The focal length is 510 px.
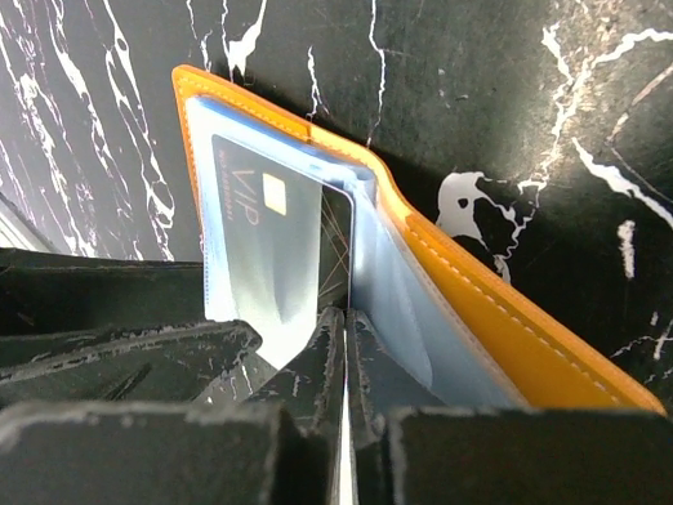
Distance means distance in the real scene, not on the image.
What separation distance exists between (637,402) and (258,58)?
12.2 centimetres

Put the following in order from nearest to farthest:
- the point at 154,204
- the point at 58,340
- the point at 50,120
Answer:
the point at 58,340
the point at 154,204
the point at 50,120

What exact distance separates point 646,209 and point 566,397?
3.7 centimetres

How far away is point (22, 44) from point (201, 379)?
0.228m

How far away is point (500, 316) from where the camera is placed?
0.097 m

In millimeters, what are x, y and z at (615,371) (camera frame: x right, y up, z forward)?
(51, -22, 89)

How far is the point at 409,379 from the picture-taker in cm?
9.1

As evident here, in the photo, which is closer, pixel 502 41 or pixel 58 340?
pixel 502 41

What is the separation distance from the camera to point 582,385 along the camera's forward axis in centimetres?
9.1

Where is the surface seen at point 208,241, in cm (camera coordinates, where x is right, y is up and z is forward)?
(-4.5, 0.4, 17.8)

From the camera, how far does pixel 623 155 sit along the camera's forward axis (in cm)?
8.3

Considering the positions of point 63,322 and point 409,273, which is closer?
point 409,273

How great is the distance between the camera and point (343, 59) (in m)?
0.119

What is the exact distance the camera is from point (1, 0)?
0.884ft

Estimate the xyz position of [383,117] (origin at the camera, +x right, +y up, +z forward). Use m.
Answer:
(0.011, 0.031, 0.117)

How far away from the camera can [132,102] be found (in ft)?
0.685

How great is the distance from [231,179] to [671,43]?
0.372 ft

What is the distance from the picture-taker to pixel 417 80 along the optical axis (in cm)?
10.6

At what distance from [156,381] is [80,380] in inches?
0.85

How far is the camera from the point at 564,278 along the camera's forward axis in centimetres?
10.0

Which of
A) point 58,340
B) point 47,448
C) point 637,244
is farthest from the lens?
point 58,340

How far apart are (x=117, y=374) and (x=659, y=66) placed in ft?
0.481

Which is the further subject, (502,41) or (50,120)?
(50,120)
